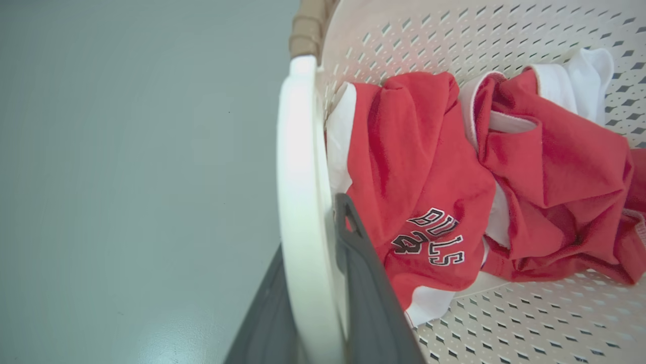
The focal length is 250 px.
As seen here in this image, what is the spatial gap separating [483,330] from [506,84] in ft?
0.574

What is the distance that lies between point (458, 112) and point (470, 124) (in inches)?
0.45

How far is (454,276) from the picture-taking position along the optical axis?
0.517 feet

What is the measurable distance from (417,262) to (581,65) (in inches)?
7.63

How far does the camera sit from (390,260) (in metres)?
0.167

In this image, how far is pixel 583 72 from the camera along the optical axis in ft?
0.557

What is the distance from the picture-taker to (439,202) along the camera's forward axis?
0.157m

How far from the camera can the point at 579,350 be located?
0.133 m

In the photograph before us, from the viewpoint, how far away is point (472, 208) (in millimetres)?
159

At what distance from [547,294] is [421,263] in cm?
10.3

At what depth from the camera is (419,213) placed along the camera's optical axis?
15.4 cm

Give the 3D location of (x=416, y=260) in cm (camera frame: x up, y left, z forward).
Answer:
(-4.6, -6.3, 16.4)

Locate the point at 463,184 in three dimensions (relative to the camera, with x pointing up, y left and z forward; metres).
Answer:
(0.006, -0.094, 0.162)

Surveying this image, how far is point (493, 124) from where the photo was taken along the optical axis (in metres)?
0.176

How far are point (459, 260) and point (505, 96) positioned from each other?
12.8 centimetres

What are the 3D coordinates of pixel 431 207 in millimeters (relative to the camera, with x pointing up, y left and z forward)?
(-9, -68, 153)

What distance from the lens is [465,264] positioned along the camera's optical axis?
0.156 meters

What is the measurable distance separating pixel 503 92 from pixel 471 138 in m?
0.049
